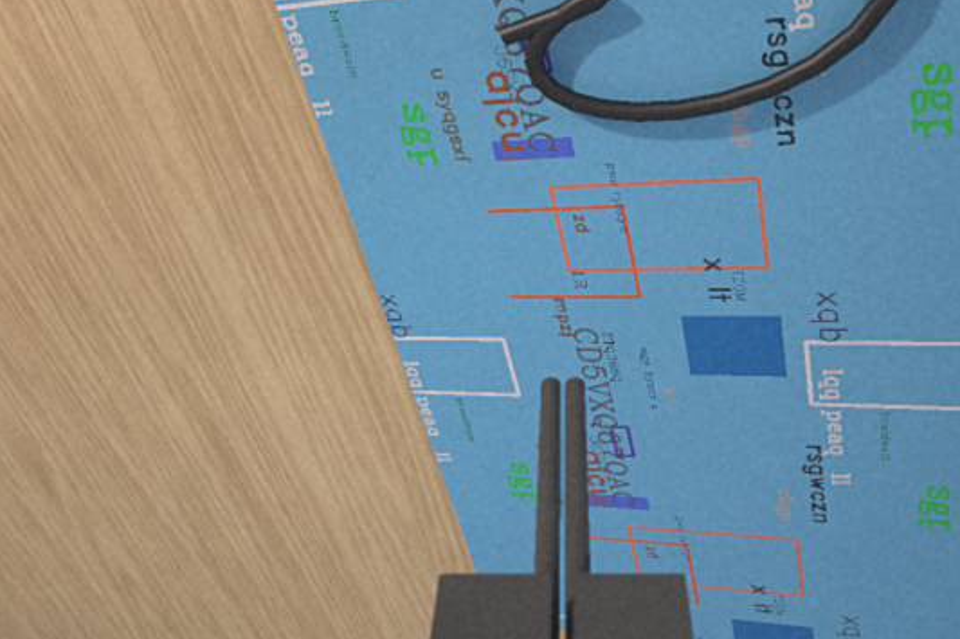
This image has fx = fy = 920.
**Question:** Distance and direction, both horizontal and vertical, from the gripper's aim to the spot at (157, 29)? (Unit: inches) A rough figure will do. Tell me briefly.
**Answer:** About 6 inches left and 0 inches up.

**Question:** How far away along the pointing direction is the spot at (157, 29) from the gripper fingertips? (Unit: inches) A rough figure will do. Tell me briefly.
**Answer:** 9 inches in the pointing direction.

